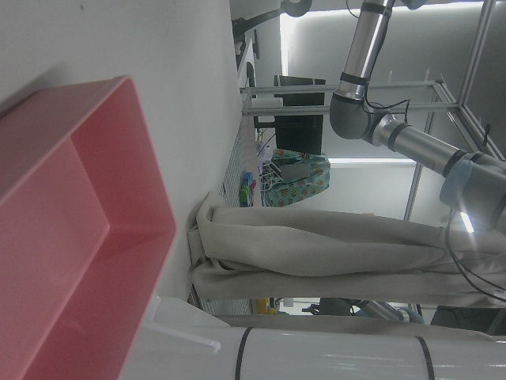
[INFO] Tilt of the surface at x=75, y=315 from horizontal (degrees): 88°
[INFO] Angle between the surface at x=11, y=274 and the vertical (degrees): 90°
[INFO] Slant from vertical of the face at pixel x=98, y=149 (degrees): 0°
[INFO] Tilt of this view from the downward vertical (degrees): 82°
